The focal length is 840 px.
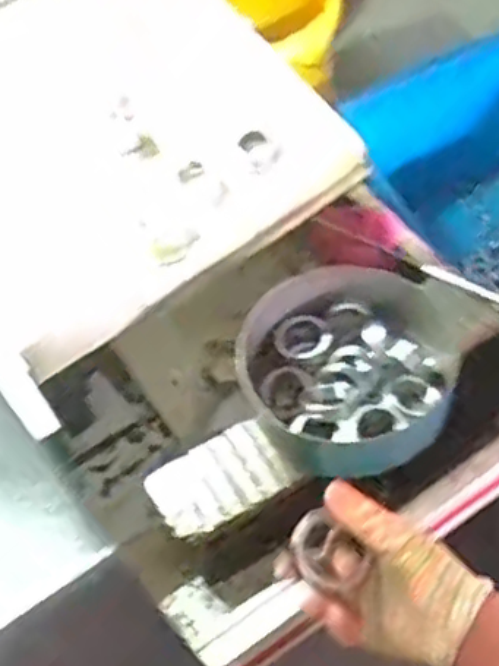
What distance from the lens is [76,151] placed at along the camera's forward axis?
2.829ft

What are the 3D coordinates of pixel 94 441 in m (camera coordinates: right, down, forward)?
(-0.181, 0.130, 0.996)

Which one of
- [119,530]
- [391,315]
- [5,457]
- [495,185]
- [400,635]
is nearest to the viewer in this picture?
[5,457]

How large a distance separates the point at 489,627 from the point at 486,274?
4.350 feet

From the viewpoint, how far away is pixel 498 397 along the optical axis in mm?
870

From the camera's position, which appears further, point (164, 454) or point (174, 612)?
point (164, 454)

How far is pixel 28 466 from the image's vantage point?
38.8 cm

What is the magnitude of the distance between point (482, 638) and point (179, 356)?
57.0 cm

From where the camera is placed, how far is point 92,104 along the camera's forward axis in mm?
875

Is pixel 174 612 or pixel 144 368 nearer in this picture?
pixel 174 612

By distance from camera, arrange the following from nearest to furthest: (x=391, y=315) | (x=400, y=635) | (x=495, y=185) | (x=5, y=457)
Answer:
(x=5, y=457), (x=400, y=635), (x=391, y=315), (x=495, y=185)

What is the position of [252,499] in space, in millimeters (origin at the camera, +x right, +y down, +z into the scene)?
(3, 159, 788)

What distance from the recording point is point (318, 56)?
1.74 meters

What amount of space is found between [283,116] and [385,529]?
472 mm

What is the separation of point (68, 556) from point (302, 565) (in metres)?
0.19

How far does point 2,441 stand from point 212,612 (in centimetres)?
50.4

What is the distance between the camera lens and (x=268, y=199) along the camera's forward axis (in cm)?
86.4

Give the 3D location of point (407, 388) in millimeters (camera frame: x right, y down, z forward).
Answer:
(151, 54, 794)

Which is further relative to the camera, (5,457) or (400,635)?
(400,635)

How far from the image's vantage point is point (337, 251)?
977 mm

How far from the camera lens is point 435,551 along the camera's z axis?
1.698ft

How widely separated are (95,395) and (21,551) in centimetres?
63.5

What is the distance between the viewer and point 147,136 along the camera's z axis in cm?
85.4
